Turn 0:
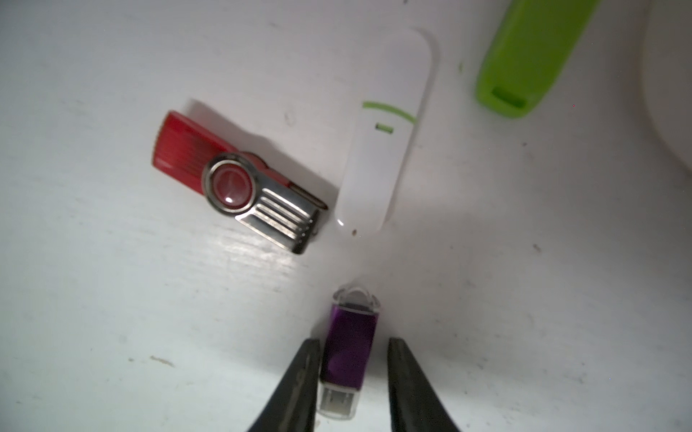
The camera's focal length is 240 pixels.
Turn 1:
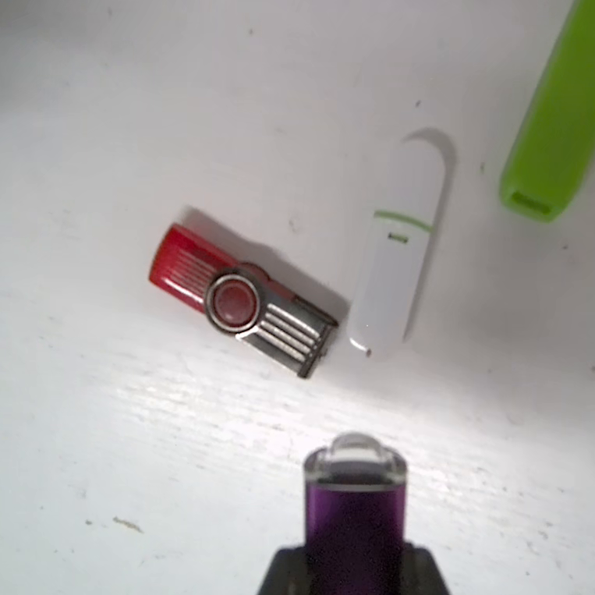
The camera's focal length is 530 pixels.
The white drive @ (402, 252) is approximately 0.017 metres in width.
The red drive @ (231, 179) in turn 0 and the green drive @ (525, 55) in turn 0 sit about 0.087 metres from each other.
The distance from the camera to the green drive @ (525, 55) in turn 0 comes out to 0.066 metres.
